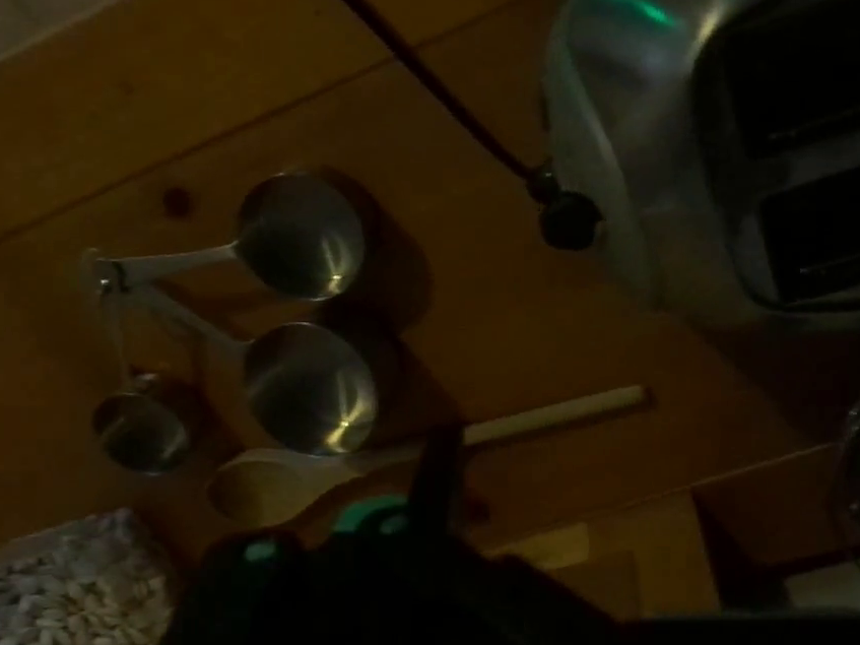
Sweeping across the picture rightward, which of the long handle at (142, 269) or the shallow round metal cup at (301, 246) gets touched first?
the long handle
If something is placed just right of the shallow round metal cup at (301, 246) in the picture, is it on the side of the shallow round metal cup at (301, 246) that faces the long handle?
no
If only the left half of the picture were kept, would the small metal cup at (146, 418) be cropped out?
no
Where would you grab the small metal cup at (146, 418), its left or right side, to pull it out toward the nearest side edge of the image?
left
